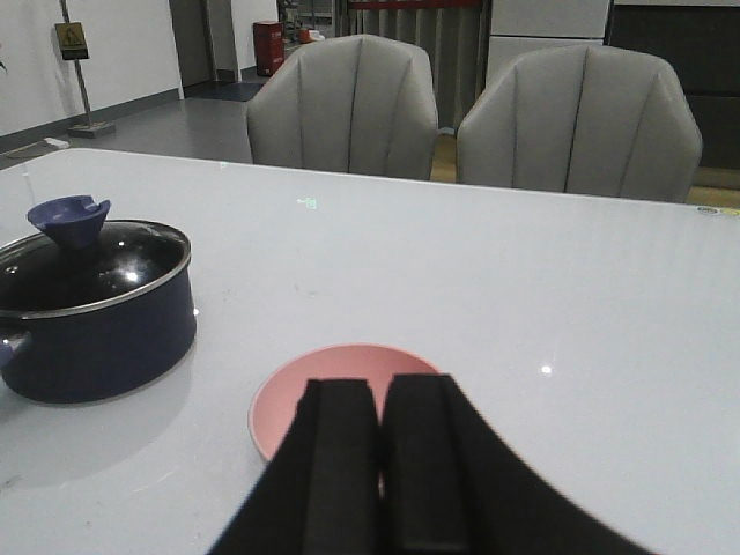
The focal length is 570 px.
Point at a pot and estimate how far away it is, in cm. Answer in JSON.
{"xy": [98, 318], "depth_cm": 41.3}
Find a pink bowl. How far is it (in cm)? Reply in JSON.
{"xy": [374, 363], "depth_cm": 42.4}
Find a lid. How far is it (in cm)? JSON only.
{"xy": [50, 280], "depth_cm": 46.9}
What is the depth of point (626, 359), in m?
0.503
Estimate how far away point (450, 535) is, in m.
0.076
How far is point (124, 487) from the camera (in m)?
0.383
